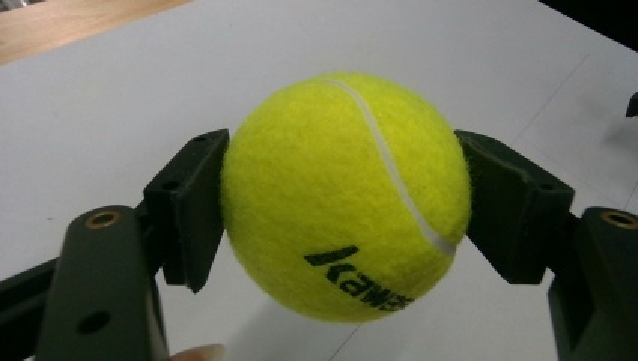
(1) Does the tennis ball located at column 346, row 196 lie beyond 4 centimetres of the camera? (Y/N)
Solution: Y
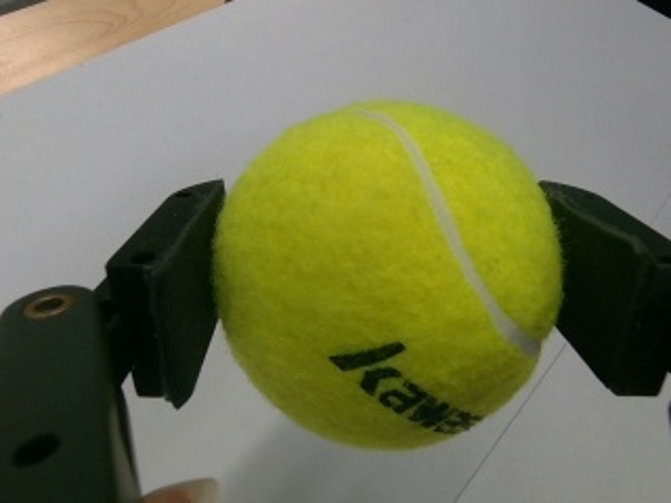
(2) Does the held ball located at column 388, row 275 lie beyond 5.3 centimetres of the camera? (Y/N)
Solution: Y
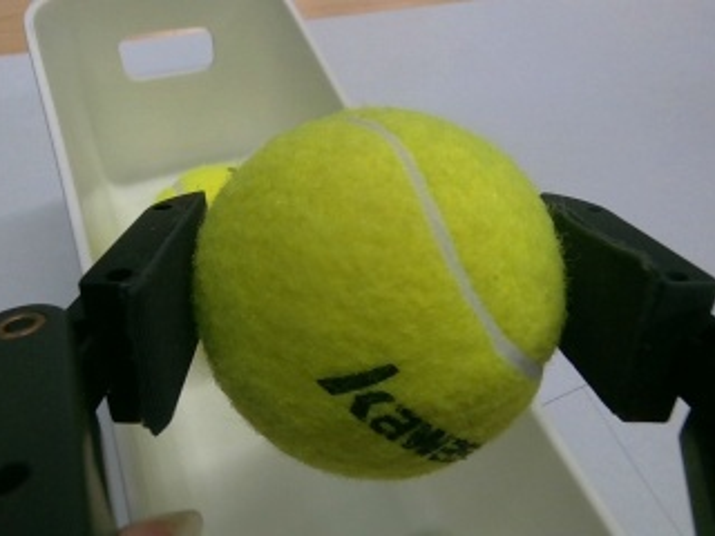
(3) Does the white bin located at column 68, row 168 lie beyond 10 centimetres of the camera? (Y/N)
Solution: Y
